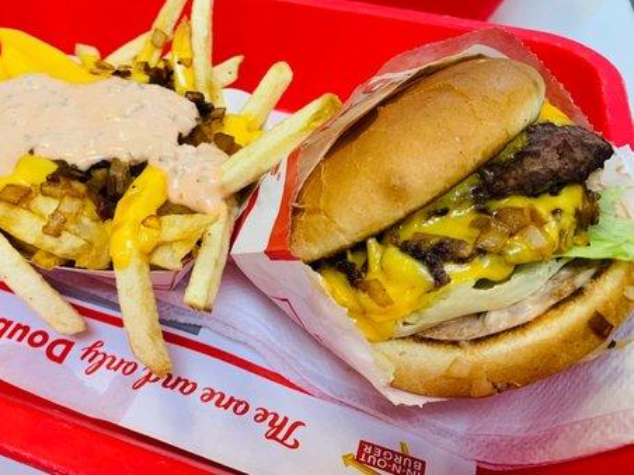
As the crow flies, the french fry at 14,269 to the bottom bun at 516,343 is 17.9 cm.
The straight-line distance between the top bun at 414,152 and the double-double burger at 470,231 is 3.4 cm.
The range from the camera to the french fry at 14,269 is 39.0 cm.
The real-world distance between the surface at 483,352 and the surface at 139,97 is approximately 17.4 cm.
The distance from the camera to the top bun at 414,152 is 35.9 cm.
